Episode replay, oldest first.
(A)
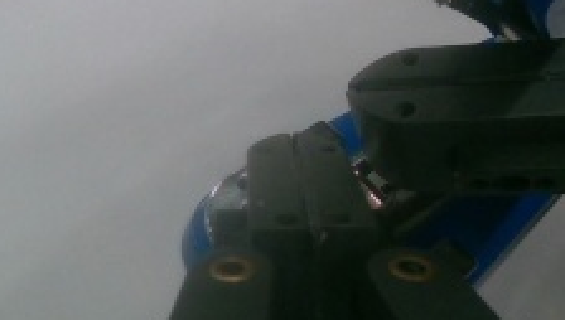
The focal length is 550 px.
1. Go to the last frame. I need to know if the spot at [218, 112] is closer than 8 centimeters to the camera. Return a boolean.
False
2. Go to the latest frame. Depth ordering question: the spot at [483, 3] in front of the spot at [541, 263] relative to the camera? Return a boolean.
True
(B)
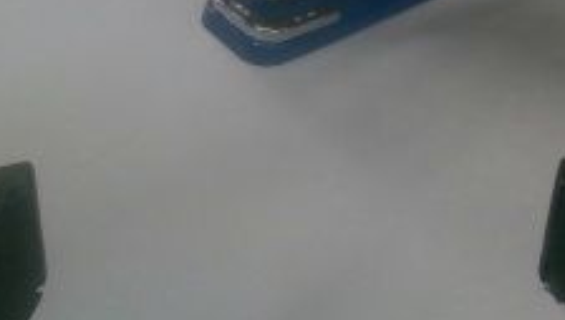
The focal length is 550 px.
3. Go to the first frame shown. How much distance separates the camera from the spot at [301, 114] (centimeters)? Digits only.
17.1
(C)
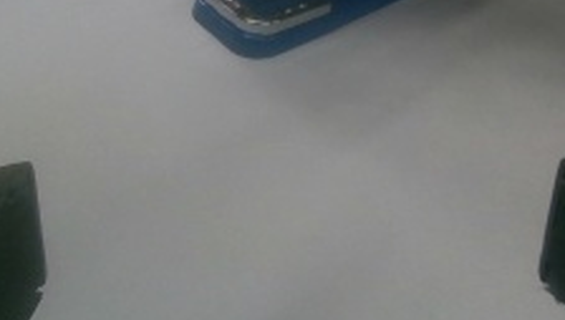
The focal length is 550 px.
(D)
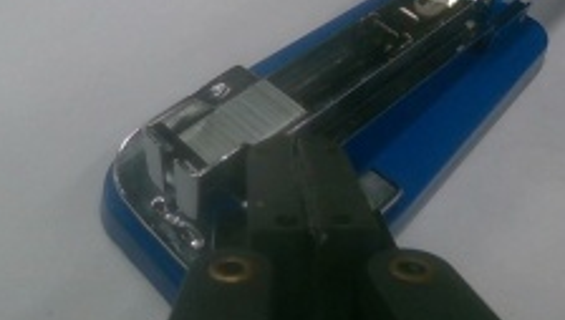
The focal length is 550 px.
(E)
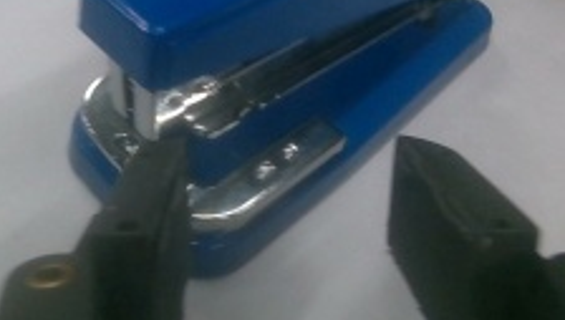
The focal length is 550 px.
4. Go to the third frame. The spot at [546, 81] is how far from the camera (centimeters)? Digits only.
26.3
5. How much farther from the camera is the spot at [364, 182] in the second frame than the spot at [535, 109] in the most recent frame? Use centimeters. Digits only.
3.9
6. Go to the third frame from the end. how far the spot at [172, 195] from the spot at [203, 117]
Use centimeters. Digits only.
4.3
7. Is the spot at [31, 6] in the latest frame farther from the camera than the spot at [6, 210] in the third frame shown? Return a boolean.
True
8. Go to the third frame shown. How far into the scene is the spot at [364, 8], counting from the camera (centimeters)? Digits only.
28.4
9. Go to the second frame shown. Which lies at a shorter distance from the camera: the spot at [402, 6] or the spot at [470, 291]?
spot at [470, 291]
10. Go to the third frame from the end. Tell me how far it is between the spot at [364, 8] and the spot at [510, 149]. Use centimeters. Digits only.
10.5
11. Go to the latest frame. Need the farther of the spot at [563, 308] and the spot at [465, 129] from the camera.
spot at [465, 129]
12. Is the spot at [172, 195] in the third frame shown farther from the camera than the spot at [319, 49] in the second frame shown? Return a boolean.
False
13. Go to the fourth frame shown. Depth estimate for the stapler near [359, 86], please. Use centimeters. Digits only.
12.2
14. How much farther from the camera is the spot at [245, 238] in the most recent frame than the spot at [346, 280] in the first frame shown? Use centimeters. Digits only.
5.8
